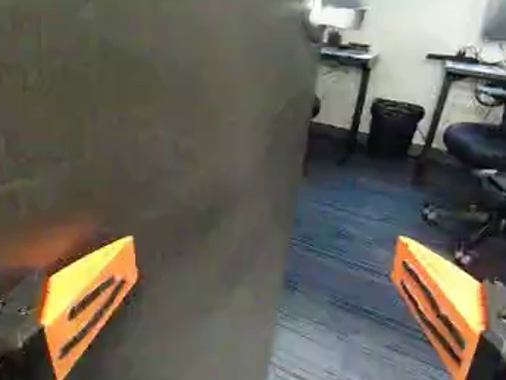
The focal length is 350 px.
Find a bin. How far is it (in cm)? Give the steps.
Position in the image: (396, 120)
Opposite edges: (370, 127), (413, 131)
Size in pixels = sqrt((413 - 370)^2 + (131 - 127)^2) = 43 px
True size: about 30.5 cm
Distance from the camera = focal length * true size / size in pixels = 350 * 30.5 / 43 = 248.3 cm
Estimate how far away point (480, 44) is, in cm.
236.1
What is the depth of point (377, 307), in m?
1.310
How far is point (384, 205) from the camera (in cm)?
201.4
